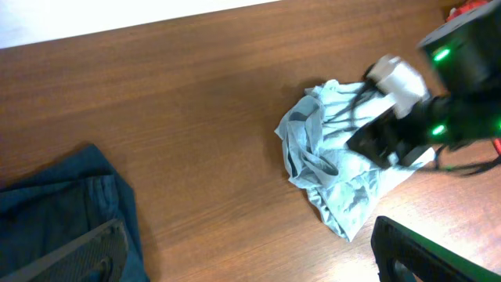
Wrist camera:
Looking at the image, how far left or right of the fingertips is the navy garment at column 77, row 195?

Left: 26.9 centimeters.

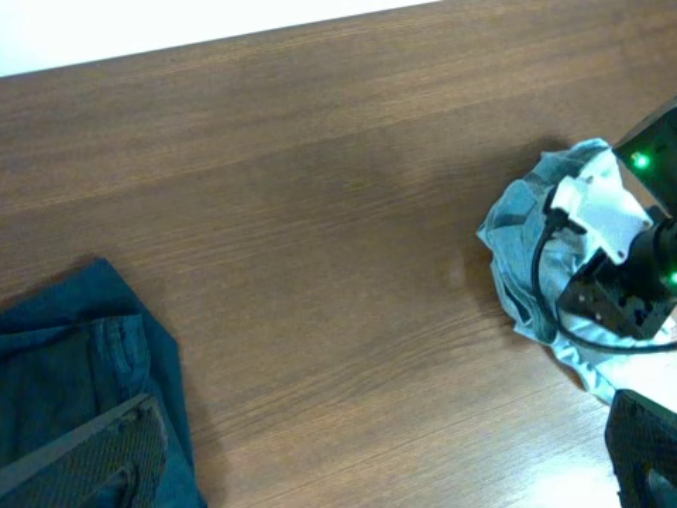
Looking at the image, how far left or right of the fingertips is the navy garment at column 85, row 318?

Left: 28.0 centimeters.

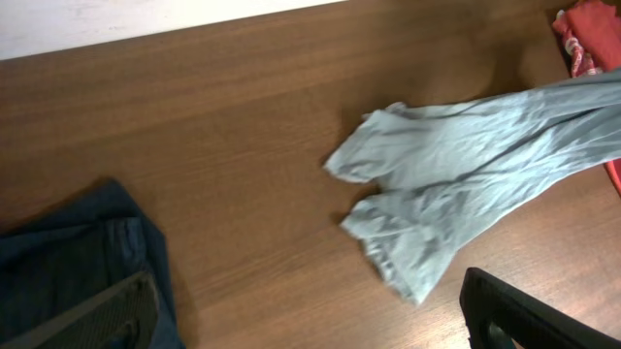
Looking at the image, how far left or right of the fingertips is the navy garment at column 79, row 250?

Left: 28.4 centimeters.

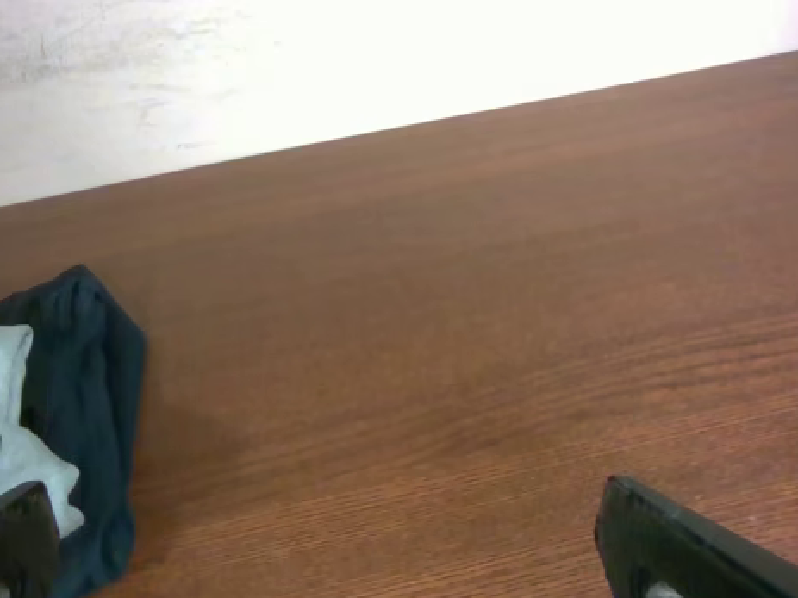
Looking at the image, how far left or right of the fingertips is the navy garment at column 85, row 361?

Left: 14.0 centimeters.

